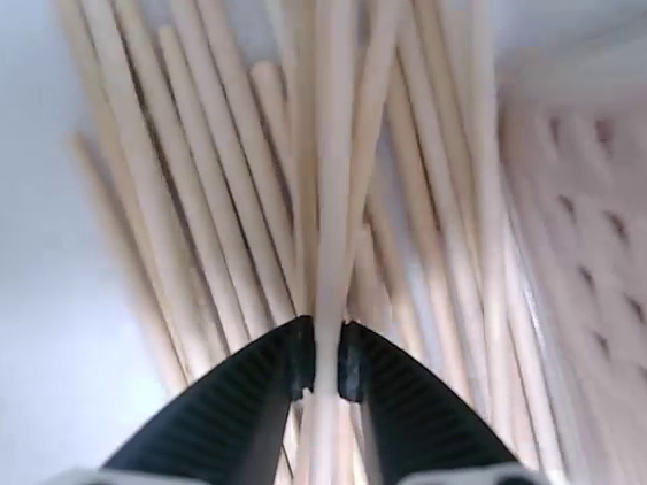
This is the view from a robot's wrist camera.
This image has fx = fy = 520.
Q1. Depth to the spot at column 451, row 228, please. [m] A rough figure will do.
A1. It's roughly 0.13 m from the lens.

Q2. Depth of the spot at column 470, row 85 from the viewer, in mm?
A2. Around 119 mm.

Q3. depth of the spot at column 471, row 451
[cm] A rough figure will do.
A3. That's 8 cm.

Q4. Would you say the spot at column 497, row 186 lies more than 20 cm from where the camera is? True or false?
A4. false

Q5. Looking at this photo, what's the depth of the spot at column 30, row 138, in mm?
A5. I'd say 121 mm.

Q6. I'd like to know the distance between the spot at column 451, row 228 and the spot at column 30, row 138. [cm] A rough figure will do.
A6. 10 cm

